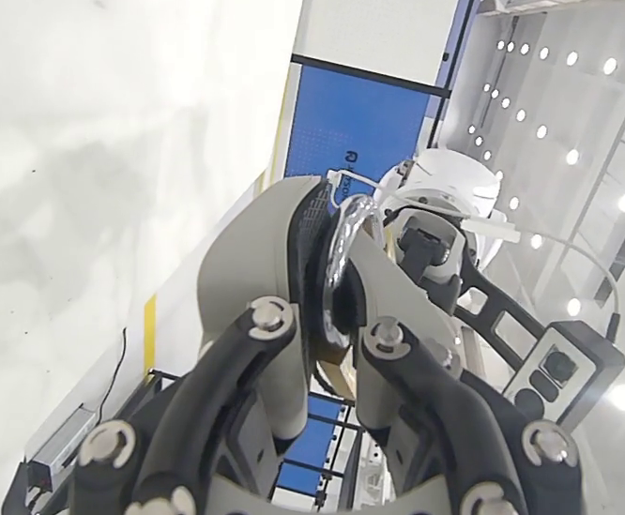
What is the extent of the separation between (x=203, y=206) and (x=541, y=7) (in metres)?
12.954

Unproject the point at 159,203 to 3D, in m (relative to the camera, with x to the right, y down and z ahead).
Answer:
(-0.136, -0.049, 0.403)

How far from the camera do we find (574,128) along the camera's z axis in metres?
9.855

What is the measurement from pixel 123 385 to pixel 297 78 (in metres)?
2.223

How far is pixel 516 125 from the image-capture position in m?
11.187

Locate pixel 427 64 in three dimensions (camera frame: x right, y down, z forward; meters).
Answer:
(0.762, -1.281, 2.846)

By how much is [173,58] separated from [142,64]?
45 mm

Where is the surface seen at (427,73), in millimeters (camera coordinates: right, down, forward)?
(768, -1229, 2876)

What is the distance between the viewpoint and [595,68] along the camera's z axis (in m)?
9.581

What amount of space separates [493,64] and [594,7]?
259.0cm

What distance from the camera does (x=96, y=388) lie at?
1892 millimetres

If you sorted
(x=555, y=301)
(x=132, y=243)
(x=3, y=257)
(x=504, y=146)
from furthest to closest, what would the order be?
(x=504, y=146)
(x=555, y=301)
(x=132, y=243)
(x=3, y=257)

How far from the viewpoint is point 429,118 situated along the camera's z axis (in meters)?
3.008

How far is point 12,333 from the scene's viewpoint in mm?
265

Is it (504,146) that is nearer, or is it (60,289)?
(60,289)

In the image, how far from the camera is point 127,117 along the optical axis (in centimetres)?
30.0

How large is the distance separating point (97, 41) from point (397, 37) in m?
2.964

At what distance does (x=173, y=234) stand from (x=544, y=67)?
12790mm

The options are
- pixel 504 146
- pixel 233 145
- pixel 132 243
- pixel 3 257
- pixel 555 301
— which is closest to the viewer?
pixel 3 257

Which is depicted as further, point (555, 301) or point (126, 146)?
point (555, 301)

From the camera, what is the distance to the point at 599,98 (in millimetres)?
9383

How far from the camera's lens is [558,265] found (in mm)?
9524

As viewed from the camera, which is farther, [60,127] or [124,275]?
[124,275]
